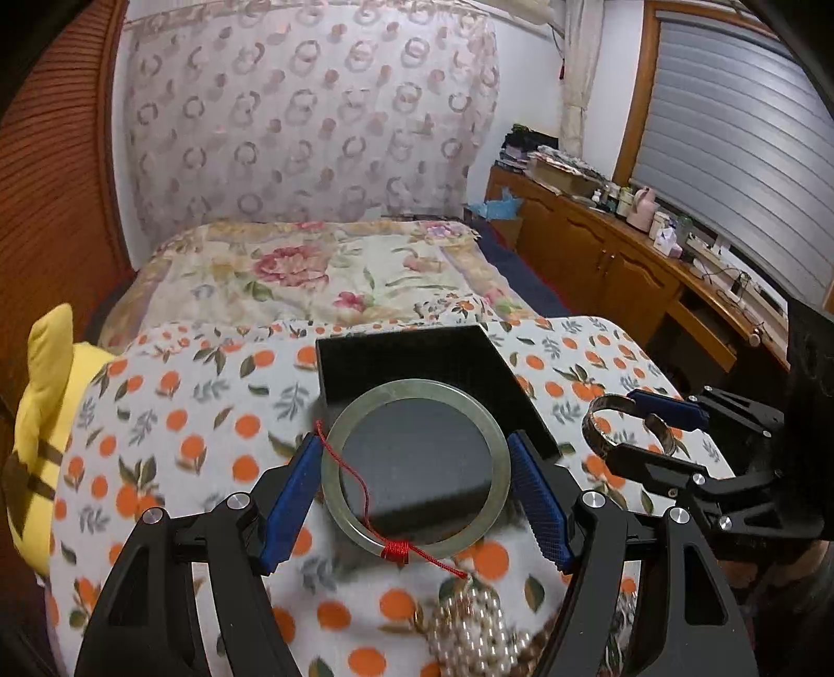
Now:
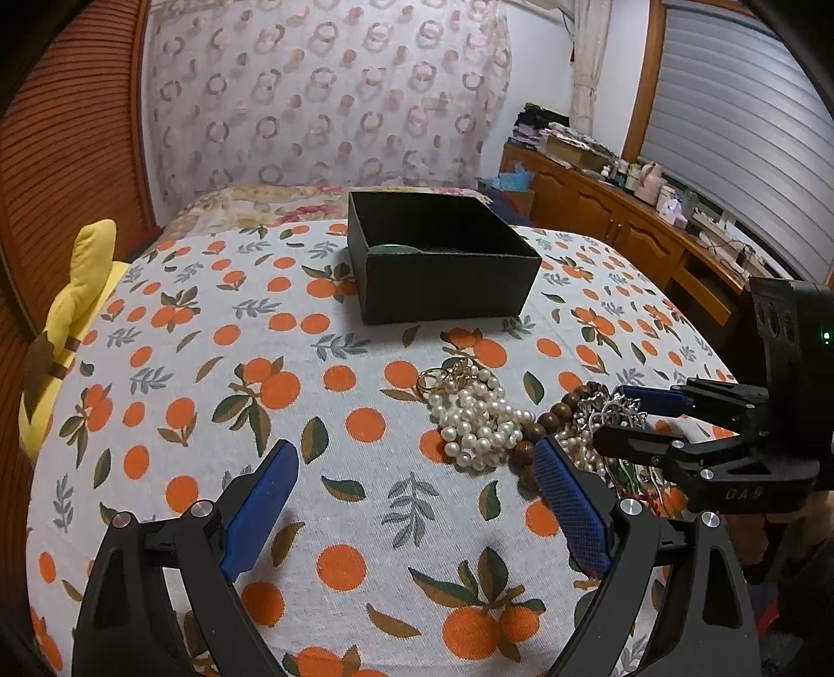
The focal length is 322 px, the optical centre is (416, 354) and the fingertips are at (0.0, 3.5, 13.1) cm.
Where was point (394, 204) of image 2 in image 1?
[370, 343]
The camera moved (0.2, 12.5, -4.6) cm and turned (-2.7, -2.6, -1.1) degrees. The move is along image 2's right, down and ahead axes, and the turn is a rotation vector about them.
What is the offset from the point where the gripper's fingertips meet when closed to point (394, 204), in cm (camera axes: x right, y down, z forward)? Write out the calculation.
In image 1: (370, 343)
Lens distortion: too large to triangulate
Depth by eye: about 27.9 cm
Right of the camera: about -2.0 cm
Down from the camera: about -14.1 cm
From the fingertips = (right, down, depth) - fingertips = (-2.0, -14.1, 27.9) - (0.0, 3.5, 13.1) = (-2.0, -17.6, 14.8) cm
Would the fingertips close on that exact spot? no
